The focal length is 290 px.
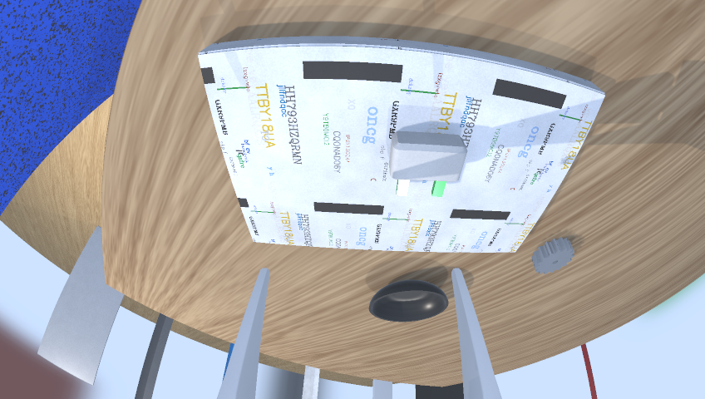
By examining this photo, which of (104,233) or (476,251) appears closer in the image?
(476,251)

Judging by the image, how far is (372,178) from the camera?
176 millimetres

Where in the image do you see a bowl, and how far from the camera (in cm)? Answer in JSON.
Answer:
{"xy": [408, 302], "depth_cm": 32.7}

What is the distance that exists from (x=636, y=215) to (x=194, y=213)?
0.462 meters

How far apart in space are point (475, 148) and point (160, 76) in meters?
0.199

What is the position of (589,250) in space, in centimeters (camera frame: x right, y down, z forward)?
(27.8, 6.0, 25.7)

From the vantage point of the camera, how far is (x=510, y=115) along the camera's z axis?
0.137 metres

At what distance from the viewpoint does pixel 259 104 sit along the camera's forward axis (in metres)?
0.142

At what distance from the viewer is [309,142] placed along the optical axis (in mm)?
159

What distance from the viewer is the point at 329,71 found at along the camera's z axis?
5.06 inches

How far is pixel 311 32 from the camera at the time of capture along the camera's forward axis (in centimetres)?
12.9

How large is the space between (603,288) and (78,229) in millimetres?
2989

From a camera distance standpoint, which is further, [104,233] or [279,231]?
[104,233]

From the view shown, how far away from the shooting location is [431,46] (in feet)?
0.410

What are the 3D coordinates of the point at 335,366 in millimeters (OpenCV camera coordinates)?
(-43, 416, 639)

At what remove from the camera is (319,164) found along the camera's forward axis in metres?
0.170

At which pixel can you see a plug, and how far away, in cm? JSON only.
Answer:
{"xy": [426, 160], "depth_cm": 14.3}

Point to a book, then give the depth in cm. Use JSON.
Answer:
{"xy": [344, 120], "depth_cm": 14.8}

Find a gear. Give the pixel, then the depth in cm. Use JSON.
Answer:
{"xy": [553, 255], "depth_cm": 23.7}

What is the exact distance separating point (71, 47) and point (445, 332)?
883 millimetres

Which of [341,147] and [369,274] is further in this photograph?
[369,274]
